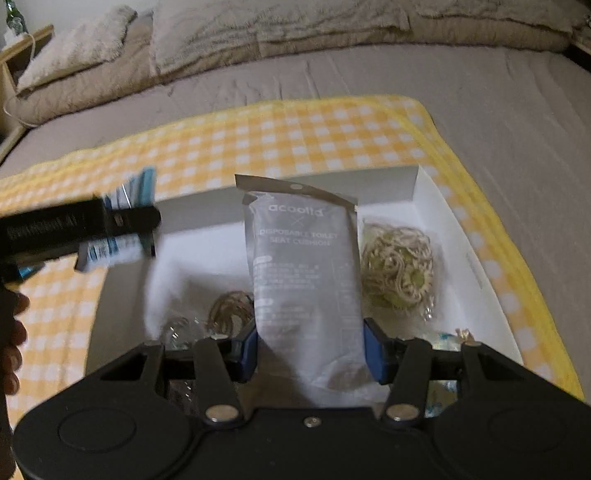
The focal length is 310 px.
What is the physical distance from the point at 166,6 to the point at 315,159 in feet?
2.562

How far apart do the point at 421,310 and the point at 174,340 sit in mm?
204

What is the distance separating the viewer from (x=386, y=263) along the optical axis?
0.243 metres

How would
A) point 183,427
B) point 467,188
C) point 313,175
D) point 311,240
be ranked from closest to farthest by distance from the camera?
point 183,427 → point 311,240 → point 313,175 → point 467,188

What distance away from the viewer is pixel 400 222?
30.8 cm

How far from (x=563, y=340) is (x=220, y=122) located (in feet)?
1.827

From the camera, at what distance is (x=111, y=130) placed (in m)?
0.555

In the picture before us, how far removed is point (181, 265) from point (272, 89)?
0.408 m

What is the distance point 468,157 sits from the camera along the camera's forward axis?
1.218 ft

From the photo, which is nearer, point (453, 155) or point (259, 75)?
point (453, 155)

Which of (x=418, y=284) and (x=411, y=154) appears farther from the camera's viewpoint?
(x=411, y=154)

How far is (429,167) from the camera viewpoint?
36.3 centimetres

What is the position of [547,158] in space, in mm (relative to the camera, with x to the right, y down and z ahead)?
(395, -135, 352)

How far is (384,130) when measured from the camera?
42.1 centimetres

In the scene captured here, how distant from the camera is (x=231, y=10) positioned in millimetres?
631

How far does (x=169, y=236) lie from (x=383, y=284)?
0.239 meters

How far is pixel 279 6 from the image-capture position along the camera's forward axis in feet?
2.095

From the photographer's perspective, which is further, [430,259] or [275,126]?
[275,126]

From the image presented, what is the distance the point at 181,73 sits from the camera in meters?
0.673

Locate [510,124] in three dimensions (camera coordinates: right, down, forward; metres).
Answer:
(0.372, -0.208, 0.414)

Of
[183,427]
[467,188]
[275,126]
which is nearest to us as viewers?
[183,427]

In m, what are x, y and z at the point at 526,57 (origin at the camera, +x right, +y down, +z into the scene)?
(0.697, -0.576, 0.619)

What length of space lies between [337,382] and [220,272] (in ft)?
0.669
